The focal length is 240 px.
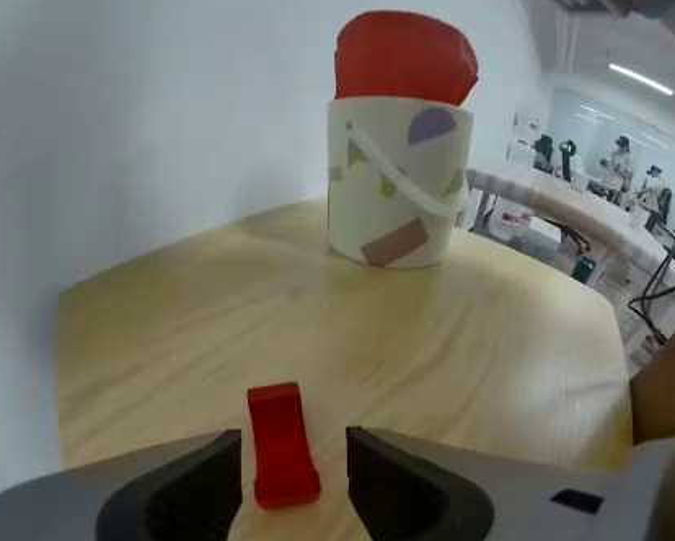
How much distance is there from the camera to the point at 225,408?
0.137 m

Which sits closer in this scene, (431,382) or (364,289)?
(431,382)

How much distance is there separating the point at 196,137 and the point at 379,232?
32.7cm

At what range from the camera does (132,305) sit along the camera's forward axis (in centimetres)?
22.5

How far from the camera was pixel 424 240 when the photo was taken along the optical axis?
30.4cm

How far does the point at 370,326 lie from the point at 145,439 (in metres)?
0.199

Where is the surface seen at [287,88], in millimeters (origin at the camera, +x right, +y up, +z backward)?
(-83, 359, -433)

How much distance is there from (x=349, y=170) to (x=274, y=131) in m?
0.268

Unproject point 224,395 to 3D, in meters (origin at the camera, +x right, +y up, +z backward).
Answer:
(-0.078, -0.087, -0.146)

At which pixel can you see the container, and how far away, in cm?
(400, 193), 27.2 cm

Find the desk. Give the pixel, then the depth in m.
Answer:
(506,356), 0.196 m

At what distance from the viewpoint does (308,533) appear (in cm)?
7.9

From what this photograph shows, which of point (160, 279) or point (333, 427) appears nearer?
point (333, 427)

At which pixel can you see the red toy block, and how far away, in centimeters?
[281,447], 10.6 centimeters

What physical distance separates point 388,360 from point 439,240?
0.190 meters

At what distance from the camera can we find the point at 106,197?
0.878 ft

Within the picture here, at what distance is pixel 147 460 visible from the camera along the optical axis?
44 millimetres

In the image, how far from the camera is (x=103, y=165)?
0.817 feet

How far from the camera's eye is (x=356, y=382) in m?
0.167

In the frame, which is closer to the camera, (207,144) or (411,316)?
(411,316)
